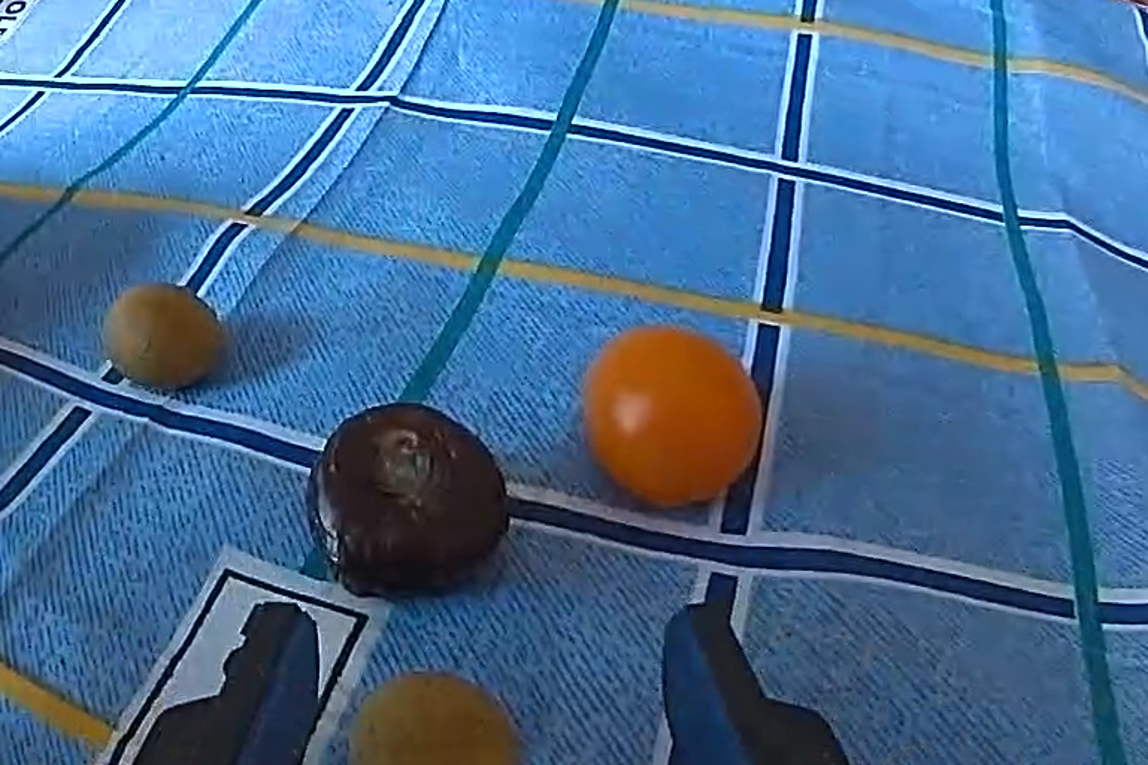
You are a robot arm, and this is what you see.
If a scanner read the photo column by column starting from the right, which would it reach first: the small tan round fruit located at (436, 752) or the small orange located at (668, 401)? the small orange
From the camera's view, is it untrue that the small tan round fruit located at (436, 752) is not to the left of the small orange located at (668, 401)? yes
